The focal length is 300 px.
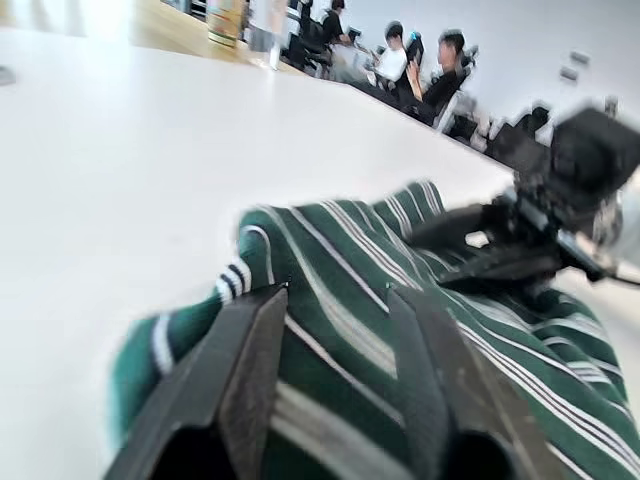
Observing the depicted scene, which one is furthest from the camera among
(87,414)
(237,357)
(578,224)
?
(578,224)

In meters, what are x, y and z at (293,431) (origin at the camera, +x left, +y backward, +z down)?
(0.011, -0.096, 0.054)

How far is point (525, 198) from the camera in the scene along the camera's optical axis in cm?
20.8

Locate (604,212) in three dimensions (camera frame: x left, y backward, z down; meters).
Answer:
(-0.183, -0.200, -0.033)

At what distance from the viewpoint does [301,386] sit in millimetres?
102

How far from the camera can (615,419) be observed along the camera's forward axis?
5.37 inches

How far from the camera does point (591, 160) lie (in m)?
0.174

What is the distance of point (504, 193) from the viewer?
0.718 feet

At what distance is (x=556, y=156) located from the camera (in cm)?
18.9

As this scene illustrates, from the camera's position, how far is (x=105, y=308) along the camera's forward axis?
0.378 ft

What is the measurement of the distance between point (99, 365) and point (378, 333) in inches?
3.87

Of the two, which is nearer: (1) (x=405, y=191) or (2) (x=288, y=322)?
(2) (x=288, y=322)

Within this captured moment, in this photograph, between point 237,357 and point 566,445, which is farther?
point 566,445

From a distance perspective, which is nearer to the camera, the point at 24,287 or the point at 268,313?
the point at 268,313

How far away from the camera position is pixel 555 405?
0.436 ft

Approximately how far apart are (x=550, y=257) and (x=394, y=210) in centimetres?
10.6

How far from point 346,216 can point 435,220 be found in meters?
0.073

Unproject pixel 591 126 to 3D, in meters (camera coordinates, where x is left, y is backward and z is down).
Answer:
(-0.149, -0.170, -0.076)

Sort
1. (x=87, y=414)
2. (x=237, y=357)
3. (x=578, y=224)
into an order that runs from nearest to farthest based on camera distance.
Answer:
(x=237, y=357) → (x=87, y=414) → (x=578, y=224)

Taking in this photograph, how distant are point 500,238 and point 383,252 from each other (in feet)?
0.343

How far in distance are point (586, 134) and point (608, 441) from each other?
157 mm

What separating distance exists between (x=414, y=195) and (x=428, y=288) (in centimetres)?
10.4

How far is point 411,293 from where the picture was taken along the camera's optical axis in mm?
86
